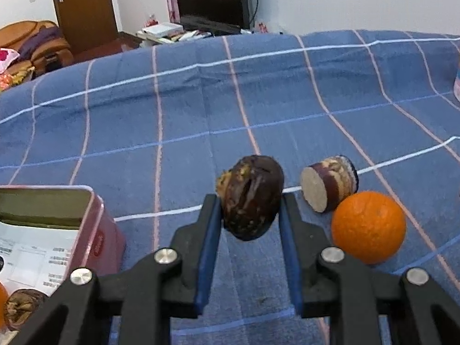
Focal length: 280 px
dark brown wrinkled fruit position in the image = x=252, y=202
